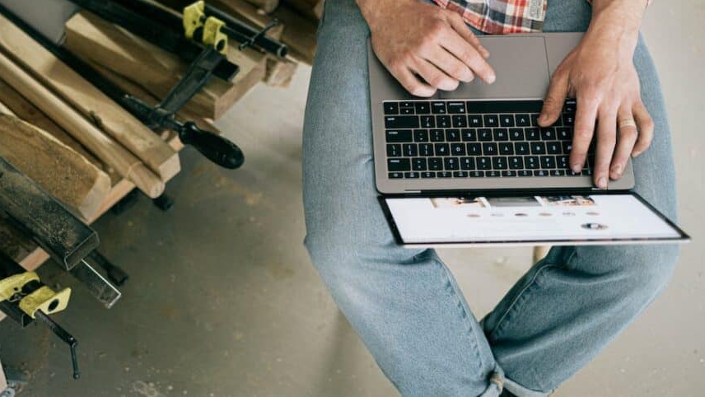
If I'm looking through this camera, how far away is the laptop screen?

154 cm

hey which is further back, the wooden plank near (75,90) or the laptop keyboard

The wooden plank

I'd like to know the distance between the silver laptop near (497,159) and the laptop screen near (529,221).

9 cm

what is distance of the yellow clamp near (204,26) to the camera

196 cm

i need the depth for the silver laptop

160 cm

